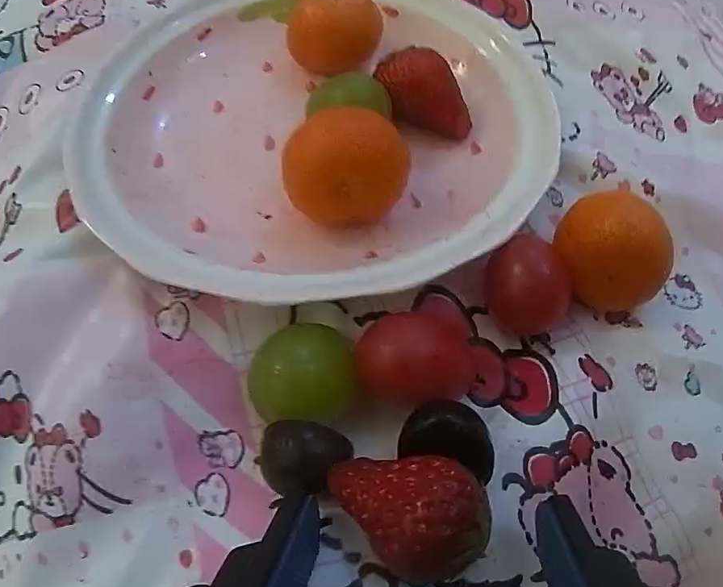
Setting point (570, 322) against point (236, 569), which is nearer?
point (236, 569)

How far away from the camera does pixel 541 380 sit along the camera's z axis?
0.152m

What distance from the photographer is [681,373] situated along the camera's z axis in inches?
5.91

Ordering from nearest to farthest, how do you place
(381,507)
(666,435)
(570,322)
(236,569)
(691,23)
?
(236,569)
(381,507)
(666,435)
(570,322)
(691,23)

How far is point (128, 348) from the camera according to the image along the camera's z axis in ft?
0.475

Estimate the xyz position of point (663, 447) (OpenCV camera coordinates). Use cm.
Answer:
(9.9, 4.8, 13.6)

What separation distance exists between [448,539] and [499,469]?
0.040 metres

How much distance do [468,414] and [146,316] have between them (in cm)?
10.4

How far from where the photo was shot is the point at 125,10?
0.715 feet

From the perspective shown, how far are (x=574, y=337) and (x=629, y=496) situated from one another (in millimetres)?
58

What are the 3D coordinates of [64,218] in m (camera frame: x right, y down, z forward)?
(-0.117, -0.034, 0.170)

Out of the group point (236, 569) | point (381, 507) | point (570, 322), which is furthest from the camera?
point (570, 322)

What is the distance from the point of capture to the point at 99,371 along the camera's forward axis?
0.462 ft

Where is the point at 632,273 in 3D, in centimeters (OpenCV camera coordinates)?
(8.9, -0.9, 14.9)

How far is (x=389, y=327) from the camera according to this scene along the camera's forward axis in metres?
0.140

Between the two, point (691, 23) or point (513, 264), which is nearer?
point (513, 264)

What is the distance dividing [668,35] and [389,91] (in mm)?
201

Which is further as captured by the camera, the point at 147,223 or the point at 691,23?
the point at 691,23

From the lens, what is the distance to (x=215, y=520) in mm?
129

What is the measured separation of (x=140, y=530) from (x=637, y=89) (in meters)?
0.298

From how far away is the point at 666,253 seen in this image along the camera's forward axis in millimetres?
146

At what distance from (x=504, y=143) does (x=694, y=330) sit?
108mm

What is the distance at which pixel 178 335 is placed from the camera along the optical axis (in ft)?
0.488
